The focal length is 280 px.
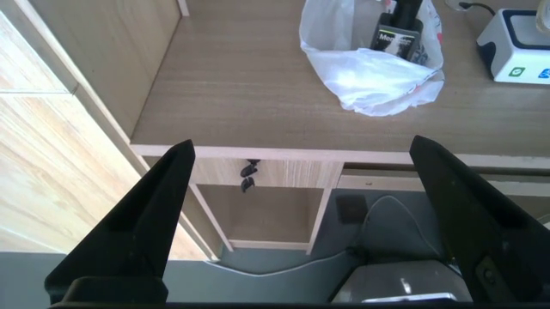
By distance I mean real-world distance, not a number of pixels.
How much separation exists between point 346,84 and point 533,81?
32.4 cm

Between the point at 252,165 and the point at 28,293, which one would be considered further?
the point at 28,293

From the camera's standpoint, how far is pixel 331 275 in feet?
3.163

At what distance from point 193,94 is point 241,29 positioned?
0.190 m

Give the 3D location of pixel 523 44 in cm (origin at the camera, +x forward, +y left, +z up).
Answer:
(43.4, -37.7, 17.9)

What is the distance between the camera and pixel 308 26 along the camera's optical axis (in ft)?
1.575

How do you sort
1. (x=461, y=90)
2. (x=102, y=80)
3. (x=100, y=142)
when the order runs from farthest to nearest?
(x=461, y=90) → (x=100, y=142) → (x=102, y=80)

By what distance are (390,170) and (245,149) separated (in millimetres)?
264

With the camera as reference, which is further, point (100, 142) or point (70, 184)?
point (70, 184)

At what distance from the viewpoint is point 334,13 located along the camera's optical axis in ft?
1.726

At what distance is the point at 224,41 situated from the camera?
20.74 inches

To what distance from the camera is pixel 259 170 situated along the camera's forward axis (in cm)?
46.2

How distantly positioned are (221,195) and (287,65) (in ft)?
1.461

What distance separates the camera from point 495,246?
0.081 metres

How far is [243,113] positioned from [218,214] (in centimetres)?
41.0

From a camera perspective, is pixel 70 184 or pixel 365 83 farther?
pixel 70 184

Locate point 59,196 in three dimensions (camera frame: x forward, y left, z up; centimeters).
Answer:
(52.4, 40.3, -6.6)

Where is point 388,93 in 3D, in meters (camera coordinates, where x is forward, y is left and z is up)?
(0.392, -0.154, 0.092)

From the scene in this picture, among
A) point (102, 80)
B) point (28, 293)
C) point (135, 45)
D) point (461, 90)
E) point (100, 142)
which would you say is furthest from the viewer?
point (28, 293)

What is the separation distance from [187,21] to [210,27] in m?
0.053

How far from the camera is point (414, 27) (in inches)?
15.27

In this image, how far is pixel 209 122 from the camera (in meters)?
0.419

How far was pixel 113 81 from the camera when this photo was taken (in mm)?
357
